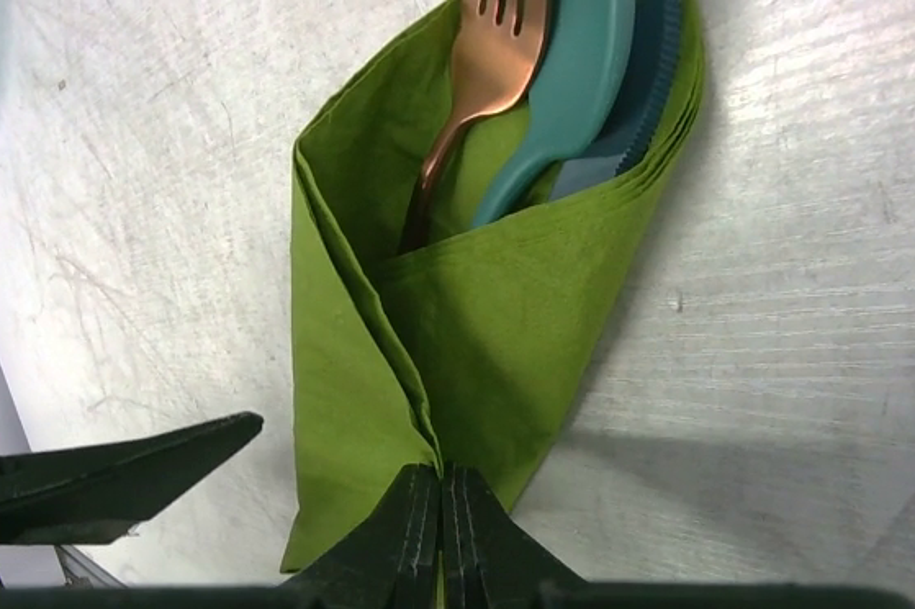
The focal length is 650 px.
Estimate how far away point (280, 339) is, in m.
0.244
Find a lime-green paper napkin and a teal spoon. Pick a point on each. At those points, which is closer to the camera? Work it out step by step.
Lime-green paper napkin: pixel (441, 352), depth ≈ 15.2 cm
Teal spoon: pixel (580, 77), depth ≈ 11.8 cm
Depths: 11.8 < 15.2
Closer: teal spoon
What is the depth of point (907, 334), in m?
0.105
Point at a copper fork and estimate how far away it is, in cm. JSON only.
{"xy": [503, 33], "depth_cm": 13.1}
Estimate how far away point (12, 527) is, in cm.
18.9
